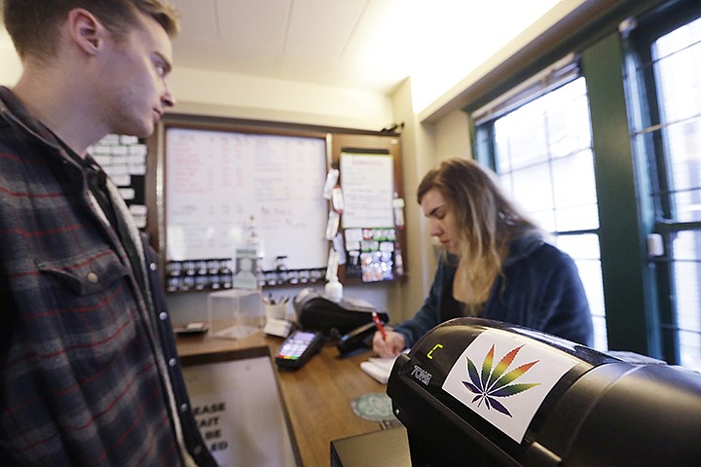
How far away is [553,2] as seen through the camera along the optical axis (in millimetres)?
1246

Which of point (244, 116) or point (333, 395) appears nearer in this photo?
point (333, 395)

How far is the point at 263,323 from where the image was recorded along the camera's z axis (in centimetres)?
153

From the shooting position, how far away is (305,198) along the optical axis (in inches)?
77.8

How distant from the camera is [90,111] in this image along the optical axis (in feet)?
2.10

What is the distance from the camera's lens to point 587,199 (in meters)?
1.25

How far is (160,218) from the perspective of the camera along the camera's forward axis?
5.57 ft

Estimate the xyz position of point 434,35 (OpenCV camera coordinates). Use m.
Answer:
(0.46, -1.08, 1.62)

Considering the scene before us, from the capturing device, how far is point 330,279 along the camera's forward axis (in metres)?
1.74

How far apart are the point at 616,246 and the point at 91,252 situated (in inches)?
61.3

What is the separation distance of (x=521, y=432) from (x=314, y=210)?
5.96ft

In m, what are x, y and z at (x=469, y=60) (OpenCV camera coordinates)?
(0.69, -1.00, 1.72)

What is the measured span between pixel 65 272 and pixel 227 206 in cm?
137

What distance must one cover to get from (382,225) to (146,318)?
1.54 meters

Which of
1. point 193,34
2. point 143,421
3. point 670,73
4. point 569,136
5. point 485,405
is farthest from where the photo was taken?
point 193,34

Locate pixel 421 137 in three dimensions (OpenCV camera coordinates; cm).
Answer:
(47, -64, 199)

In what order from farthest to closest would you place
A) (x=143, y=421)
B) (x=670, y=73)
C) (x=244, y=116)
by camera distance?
(x=244, y=116)
(x=670, y=73)
(x=143, y=421)

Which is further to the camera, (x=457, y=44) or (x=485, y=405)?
(x=457, y=44)

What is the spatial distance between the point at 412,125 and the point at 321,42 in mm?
759

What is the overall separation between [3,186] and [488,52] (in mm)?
1946

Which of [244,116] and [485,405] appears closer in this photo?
[485,405]

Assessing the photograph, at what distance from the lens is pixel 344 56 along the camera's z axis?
1.79m

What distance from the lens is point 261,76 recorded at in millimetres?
1982
